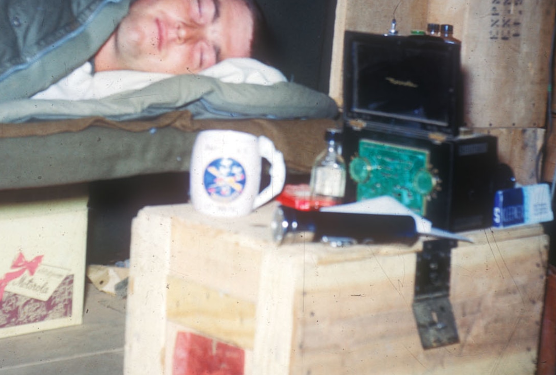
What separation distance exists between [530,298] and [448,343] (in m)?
0.22

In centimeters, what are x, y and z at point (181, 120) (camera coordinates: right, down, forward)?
(-18, -12, 161)

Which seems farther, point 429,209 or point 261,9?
point 261,9

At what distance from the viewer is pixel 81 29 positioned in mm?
1917

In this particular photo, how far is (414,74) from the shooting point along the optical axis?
4.99ft

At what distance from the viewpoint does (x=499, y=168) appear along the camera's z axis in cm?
161

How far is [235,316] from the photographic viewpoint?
4.49ft

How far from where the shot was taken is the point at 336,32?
2.25 m

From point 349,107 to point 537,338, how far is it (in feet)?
1.77

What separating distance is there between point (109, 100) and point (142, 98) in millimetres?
66

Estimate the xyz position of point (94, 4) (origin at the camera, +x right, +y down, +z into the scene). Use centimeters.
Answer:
(-41, -41, 195)

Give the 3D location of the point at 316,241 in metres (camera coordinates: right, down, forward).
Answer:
(0.06, 0.08, 1.36)

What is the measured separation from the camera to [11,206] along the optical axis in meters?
2.01

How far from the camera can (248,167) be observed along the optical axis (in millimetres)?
1453

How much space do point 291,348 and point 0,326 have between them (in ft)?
3.32

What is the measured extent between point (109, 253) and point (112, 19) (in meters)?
0.94

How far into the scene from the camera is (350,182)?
64.0 inches

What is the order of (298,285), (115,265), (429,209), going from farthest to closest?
1. (115,265)
2. (429,209)
3. (298,285)

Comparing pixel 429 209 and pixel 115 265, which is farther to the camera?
pixel 115 265

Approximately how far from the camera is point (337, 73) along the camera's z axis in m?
2.21

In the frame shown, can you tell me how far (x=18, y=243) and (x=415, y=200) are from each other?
3.20 feet

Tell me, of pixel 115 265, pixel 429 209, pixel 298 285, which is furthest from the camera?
pixel 115 265
